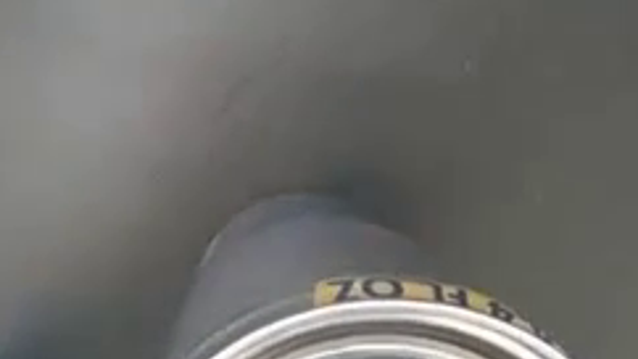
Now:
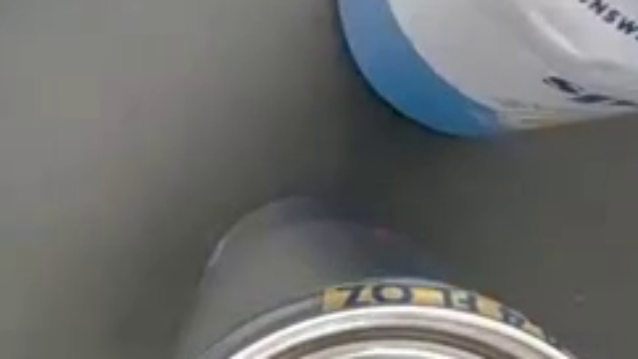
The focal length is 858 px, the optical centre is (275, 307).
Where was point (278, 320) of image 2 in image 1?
moved
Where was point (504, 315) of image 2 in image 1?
moved
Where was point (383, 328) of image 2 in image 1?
moved
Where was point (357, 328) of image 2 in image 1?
moved
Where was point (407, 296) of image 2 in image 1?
moved
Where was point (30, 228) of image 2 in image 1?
out of view
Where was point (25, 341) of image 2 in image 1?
out of view
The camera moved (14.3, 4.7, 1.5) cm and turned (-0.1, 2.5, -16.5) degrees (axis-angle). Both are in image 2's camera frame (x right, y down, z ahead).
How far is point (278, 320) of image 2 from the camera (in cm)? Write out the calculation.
Same point in image 1: it moved, so can't triangulate
Depth ≈ 7.4 cm
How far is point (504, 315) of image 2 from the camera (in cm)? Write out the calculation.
Same point in image 1: it moved, so can't triangulate
Depth ≈ 7.6 cm
